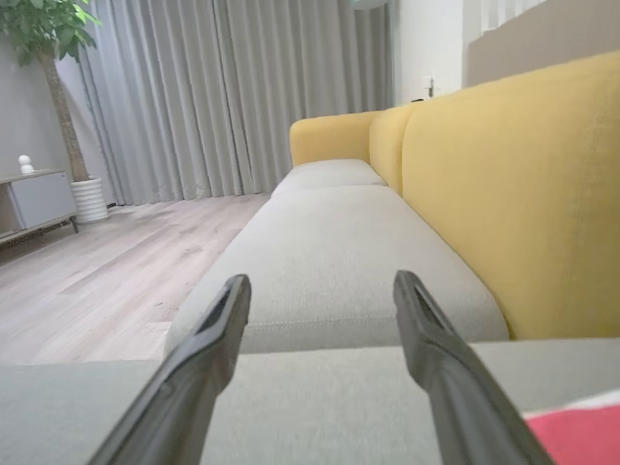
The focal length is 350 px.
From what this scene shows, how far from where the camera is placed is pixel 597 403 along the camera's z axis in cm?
24.0

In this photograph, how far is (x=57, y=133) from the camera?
313.8 centimetres

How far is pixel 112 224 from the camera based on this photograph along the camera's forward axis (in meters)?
2.988

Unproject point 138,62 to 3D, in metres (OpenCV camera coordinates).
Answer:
(-1.629, -1.612, 3.475)

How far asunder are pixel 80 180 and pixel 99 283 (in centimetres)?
179.2

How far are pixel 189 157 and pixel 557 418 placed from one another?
386.0 centimetres

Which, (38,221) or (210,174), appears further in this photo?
(210,174)

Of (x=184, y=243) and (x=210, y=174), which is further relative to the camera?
(x=210, y=174)

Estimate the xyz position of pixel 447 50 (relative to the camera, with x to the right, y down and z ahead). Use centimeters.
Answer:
(66.9, -88.6, 176.6)

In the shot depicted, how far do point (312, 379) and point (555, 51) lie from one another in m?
1.077

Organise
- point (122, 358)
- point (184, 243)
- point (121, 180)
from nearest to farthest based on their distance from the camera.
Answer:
1. point (122, 358)
2. point (184, 243)
3. point (121, 180)

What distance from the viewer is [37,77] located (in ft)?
9.781

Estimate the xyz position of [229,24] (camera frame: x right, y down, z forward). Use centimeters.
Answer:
(-73.3, -189.0, 335.5)

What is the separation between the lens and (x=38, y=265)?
6.934 ft

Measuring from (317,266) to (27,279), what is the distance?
6.518ft

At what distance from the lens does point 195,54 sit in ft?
11.271

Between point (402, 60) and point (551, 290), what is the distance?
9.103 ft

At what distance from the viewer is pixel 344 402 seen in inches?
12.03

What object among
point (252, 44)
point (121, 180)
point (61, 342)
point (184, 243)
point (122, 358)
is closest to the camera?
point (122, 358)

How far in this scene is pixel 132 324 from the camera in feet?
4.226

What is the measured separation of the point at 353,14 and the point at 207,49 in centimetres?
137.3

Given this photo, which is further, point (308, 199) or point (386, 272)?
point (308, 199)

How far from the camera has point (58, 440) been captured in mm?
295
